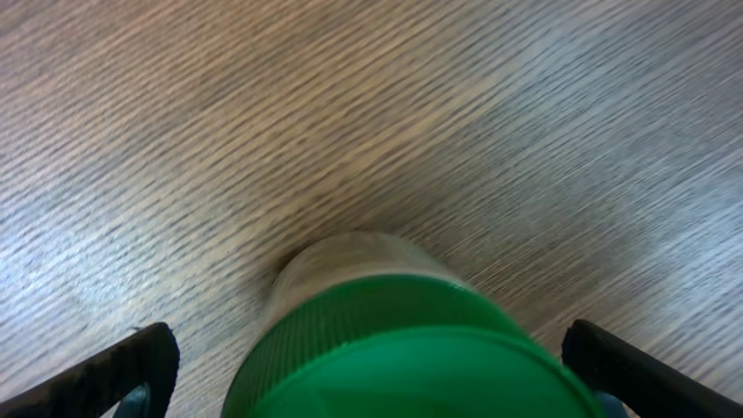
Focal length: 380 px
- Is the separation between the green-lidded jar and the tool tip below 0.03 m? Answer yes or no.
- no
